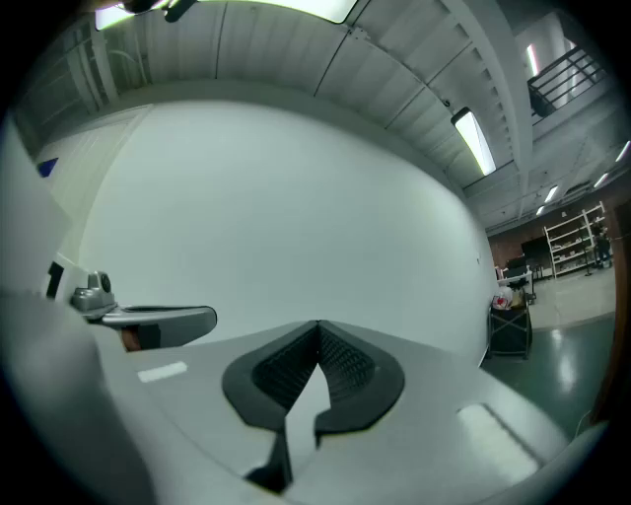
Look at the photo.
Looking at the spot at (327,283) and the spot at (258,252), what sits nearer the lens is the spot at (258,252).
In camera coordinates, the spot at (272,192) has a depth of 48 cm.
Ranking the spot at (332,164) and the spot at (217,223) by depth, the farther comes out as the spot at (332,164).
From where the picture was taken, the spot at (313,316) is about 43 cm away.
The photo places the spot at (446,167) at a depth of 159 cm.
